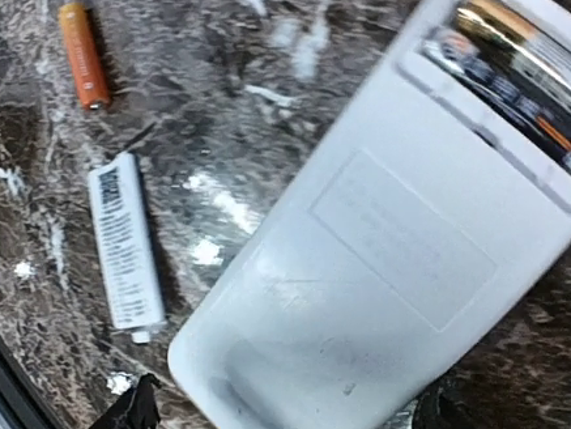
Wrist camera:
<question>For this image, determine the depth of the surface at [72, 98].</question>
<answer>15 cm</answer>
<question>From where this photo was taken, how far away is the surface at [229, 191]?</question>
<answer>13 cm</answer>
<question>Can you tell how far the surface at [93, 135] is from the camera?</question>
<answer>15 cm</answer>
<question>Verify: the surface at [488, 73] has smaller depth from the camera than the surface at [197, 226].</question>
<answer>yes</answer>
